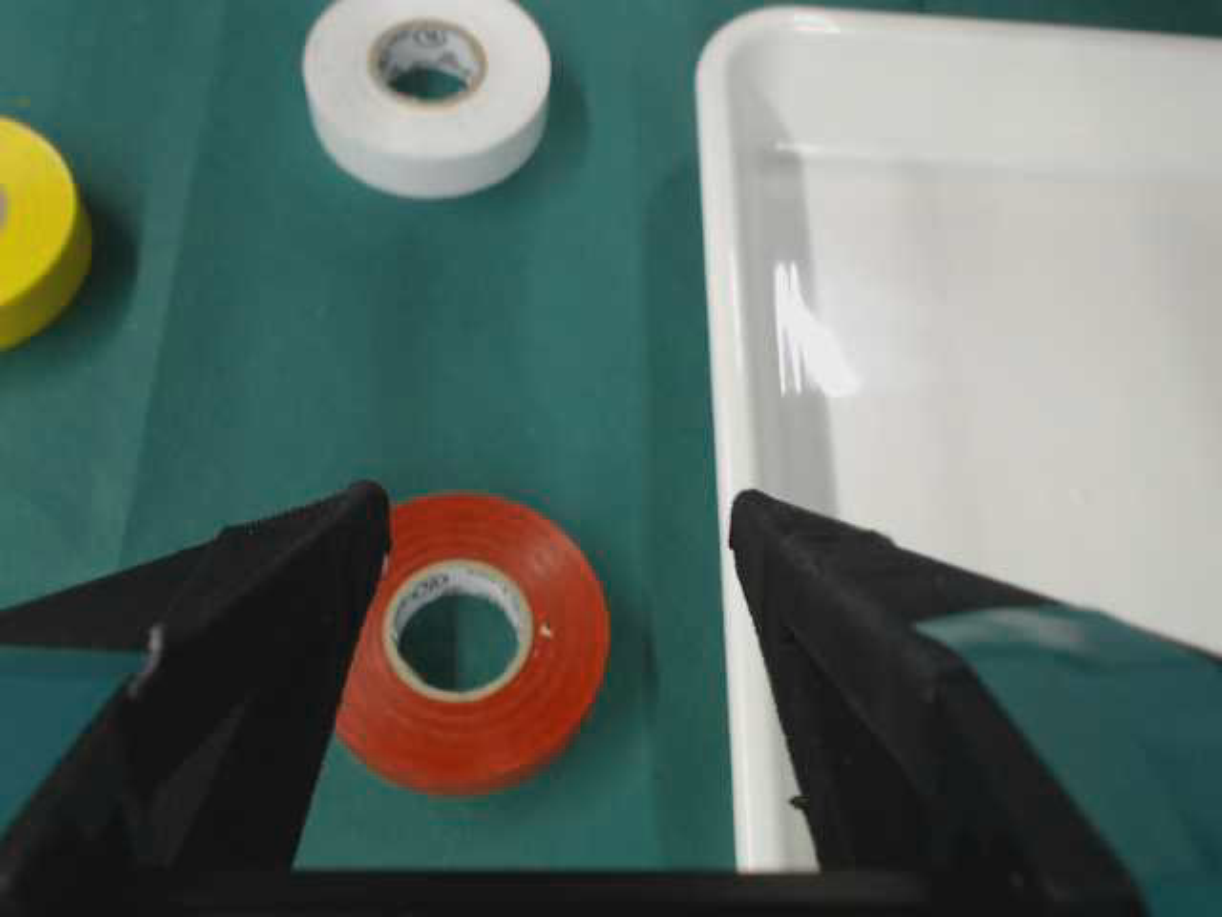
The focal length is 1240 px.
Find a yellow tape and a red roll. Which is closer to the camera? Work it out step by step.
Yellow tape: pixel (44, 224), depth ≈ 34.4 cm
Red roll: pixel (434, 740), depth ≈ 29.1 cm
Depths: 29.1 < 34.4
Answer: red roll
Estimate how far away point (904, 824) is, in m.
0.116
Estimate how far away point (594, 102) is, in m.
0.410
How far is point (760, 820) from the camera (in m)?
0.269
